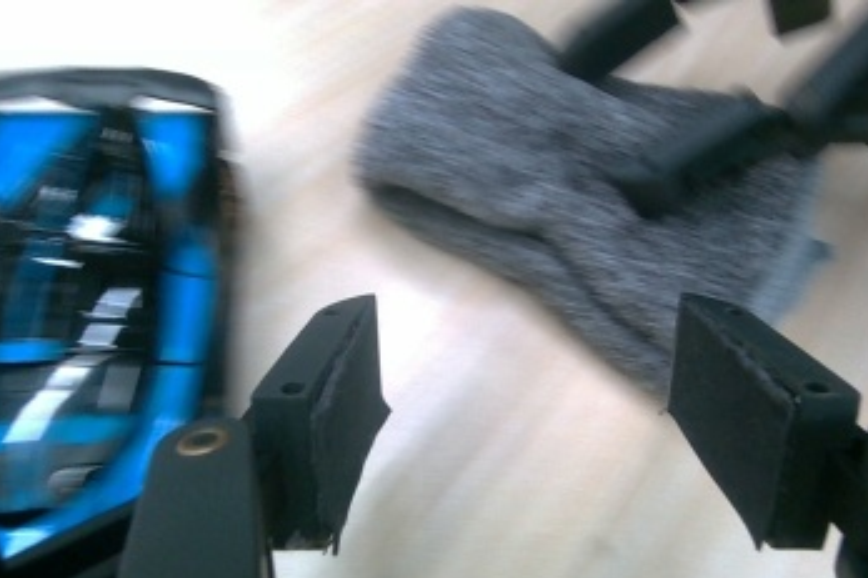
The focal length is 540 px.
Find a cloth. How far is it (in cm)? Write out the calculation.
Pixel: (569, 238)
Endpoints: (412, 53), (786, 305)
Size in pixels = √((786 − 412)² + (305 − 53)²) = 451 px
True size ≈ 14.2 cm
Distance = focal length × true size / size in pixels = 540 × 14.2 / 451 = 17.0 cm
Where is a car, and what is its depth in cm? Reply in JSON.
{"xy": [76, 301], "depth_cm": 12.5}
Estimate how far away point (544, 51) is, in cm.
18.1
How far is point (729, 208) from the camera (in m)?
0.164
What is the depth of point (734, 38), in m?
0.267
